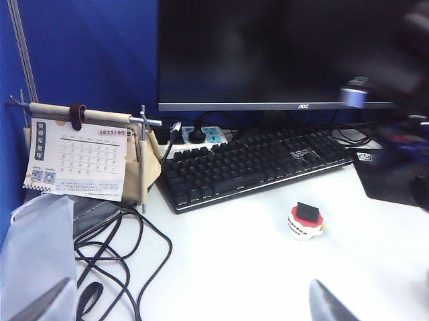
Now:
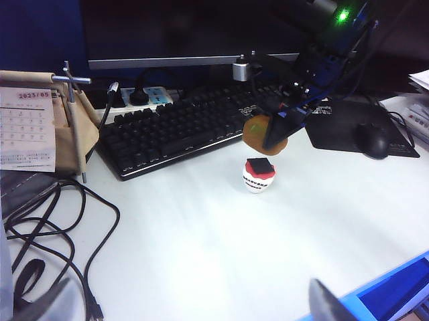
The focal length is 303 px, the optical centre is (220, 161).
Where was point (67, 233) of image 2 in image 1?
[124, 259]
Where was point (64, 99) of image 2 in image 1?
[136, 137]
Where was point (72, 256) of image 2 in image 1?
[127, 283]
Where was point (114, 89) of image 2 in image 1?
[177, 128]
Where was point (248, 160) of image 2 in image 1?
[298, 203]
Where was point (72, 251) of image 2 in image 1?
[128, 278]
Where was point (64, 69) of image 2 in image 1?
[141, 112]
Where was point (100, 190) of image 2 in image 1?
[157, 222]
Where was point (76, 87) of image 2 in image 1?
[148, 128]
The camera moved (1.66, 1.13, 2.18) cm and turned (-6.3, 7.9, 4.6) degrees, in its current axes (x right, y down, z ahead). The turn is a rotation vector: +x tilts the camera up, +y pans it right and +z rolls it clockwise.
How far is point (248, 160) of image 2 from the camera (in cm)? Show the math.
Match in image 1: (298, 203)
Lens distortion: small
With the camera's turn undone = (298, 203) rotated by (6.3, -7.9, -4.6) degrees = (256, 164)
Shift in x = 256 - 248 = 8 px, too small to triangulate
Depth ~ 50.1 cm
